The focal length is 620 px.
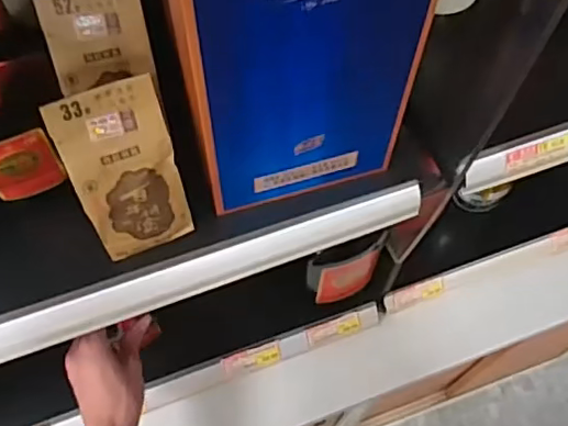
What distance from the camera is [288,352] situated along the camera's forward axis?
0.74 m

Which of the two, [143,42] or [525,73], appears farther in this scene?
[525,73]

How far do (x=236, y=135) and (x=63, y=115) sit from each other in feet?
0.38

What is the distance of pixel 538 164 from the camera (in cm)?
54.1

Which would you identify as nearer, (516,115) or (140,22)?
(140,22)

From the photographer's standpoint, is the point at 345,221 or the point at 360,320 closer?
the point at 345,221

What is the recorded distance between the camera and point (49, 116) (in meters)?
0.36

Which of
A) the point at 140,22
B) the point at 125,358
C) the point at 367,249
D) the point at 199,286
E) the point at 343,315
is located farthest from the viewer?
the point at 343,315

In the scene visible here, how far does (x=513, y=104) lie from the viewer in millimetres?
728

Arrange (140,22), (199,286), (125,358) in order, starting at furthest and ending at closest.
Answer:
(125,358) > (199,286) > (140,22)

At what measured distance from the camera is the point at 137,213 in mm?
432

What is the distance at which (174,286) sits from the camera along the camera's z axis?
499 mm

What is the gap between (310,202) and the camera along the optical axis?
51.2cm

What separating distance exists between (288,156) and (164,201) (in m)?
0.10

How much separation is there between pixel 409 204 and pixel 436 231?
33.9cm

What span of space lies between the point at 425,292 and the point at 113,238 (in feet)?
1.49

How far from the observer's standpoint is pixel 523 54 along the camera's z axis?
2.252ft

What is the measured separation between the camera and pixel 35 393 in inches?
28.53

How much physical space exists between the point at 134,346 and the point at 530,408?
3.808 ft

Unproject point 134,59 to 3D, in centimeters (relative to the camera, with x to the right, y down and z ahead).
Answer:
(-10.4, -10.7, 42.9)

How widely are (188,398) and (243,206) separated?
1.052 ft

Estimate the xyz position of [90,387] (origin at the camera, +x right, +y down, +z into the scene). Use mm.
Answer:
(-179, 161, 568)

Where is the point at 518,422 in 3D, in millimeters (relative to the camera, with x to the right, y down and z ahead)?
(542, 485, 1460)
